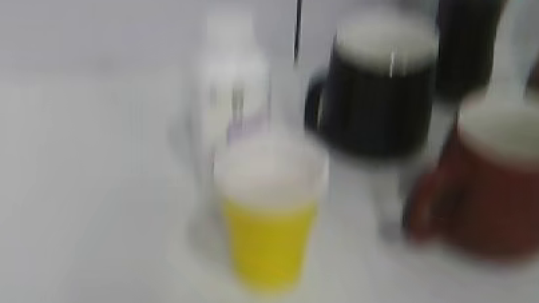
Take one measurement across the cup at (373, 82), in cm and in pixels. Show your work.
Actual size ≈ 8.6 cm
Edge pixels: (324, 75), (434, 91)
Apparent size = √((434 - 324)² + (91 - 75)²) = 111 px
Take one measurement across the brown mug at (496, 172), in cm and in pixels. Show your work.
Actual size ≈ 11.3 cm
Edge pixels: (477, 255), (514, 96)
Apparent size = √((514 - 477)² + (255 - 96)²) = 163 px
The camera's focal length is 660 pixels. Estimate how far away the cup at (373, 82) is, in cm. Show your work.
Distance = focal length × actual size / apparent size = 660 × 8.6 / 111 = 51.1 cm
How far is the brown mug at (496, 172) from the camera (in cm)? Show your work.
Distance = focal length × actual size / apparent size = 660 × 11.3 / 163 = 45.8 cm
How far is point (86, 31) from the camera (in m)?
0.645
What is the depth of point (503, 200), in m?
0.423
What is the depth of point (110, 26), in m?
0.643
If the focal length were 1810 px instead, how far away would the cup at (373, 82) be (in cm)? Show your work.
Distance = focal length × actual size / apparent size = 1810 × 8.6 / 111 = 140.2 cm
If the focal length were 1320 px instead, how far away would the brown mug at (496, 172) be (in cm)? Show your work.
Distance = focal length × actual size / apparent size = 1320 × 11.3 / 163 = 91.5 cm
